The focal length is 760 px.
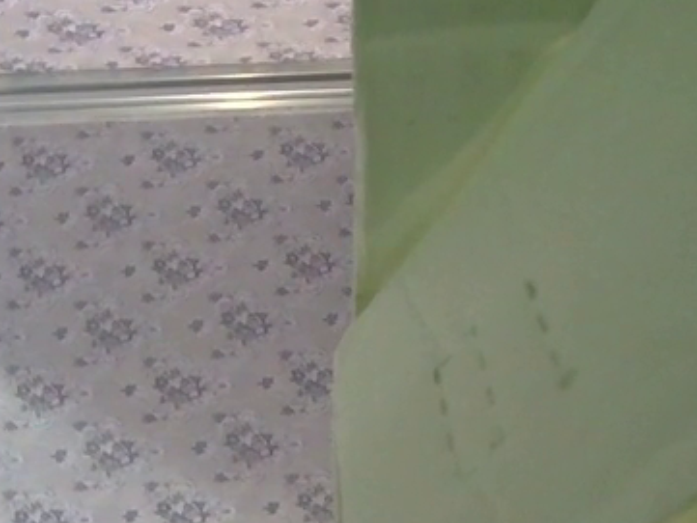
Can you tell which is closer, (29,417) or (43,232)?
(29,417)

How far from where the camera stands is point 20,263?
2.408ft

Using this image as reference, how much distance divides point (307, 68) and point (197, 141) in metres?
0.13

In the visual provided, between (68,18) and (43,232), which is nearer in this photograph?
(68,18)

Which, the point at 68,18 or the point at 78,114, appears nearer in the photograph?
the point at 68,18

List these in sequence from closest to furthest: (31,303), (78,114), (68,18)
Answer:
1. (68,18)
2. (31,303)
3. (78,114)

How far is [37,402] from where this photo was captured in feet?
2.29

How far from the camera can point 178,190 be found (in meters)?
0.76

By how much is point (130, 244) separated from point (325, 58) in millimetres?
267

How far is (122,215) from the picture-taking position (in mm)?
752

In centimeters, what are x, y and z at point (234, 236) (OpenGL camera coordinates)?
(-11.3, 2.4, -75.1)

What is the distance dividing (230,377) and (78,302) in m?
0.17

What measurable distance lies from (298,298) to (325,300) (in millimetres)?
26

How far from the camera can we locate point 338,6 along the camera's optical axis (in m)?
0.69

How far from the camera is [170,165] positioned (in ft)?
2.52

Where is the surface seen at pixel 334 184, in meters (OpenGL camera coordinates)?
(-0.014, 0.077, -0.772)

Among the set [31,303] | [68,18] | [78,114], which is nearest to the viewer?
[68,18]

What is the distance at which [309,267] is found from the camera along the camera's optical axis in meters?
0.75

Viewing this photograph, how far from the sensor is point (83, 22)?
682 mm

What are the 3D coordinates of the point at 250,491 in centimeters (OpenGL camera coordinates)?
(-9.1, -21.2, -68.1)

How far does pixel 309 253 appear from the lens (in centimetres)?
75.0

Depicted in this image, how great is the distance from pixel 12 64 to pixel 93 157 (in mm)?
111

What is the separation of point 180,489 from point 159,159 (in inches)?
12.90
